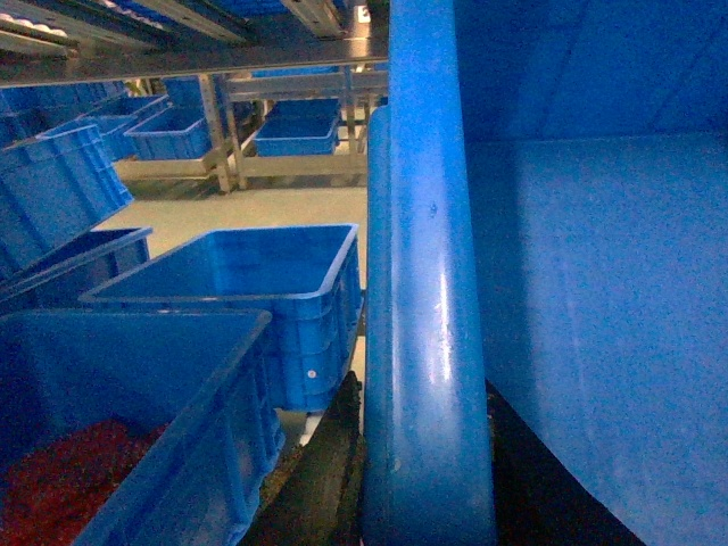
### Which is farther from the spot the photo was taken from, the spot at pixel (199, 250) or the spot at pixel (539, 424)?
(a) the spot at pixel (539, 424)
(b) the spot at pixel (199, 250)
b

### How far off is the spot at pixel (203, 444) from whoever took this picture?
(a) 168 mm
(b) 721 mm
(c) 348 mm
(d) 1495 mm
c

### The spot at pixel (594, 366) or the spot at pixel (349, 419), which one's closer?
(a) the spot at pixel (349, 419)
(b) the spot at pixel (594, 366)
a

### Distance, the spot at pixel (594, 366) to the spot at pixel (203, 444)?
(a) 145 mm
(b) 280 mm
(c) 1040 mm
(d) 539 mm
b

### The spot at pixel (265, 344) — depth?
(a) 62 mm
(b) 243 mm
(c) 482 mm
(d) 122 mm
c

